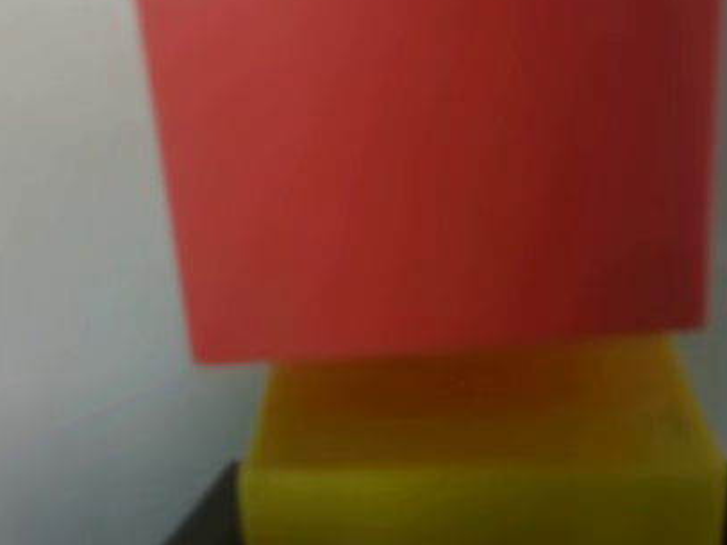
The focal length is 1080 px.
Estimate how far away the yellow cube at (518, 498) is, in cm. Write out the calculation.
True span ≈ 4.1 cm
Edge pixels: (240, 498), (724, 498)
Apparent span = 724 − 240 = 484 px
Distance from the camera = focal length × true span ÷ apparent span = 1080 × 4.1 ÷ 484 = 9.1 cm
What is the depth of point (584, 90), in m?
0.08
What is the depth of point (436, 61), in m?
0.08
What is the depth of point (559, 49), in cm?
7.9
